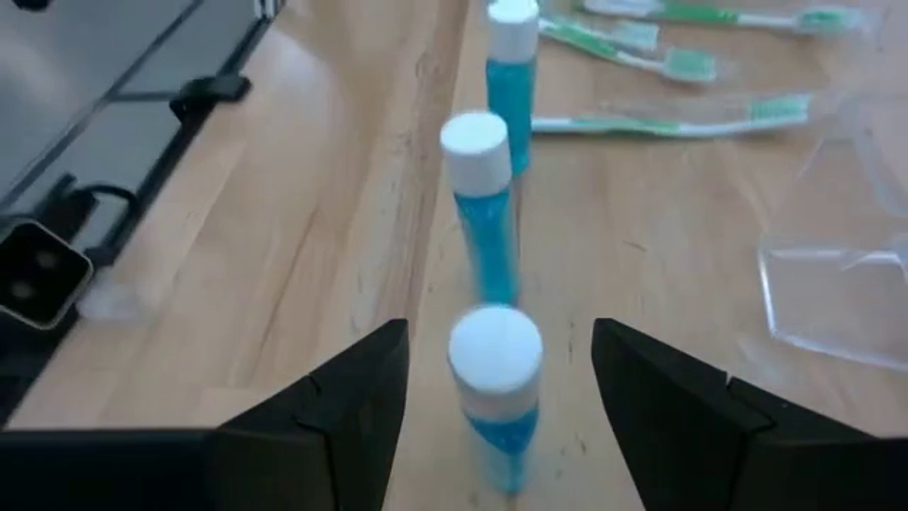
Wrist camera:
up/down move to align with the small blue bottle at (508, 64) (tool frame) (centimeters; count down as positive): -6
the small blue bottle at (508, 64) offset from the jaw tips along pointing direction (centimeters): 13
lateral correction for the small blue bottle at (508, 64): right
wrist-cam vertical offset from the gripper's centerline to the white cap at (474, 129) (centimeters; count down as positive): -4
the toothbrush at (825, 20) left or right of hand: right
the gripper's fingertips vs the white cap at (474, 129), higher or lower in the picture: lower
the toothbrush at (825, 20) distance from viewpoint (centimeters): 29
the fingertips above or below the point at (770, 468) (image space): above
